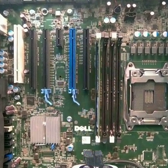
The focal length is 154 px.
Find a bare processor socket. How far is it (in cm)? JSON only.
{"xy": [150, 96], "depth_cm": 23.6}
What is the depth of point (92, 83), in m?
0.240
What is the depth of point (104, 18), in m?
0.237
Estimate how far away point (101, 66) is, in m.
0.237
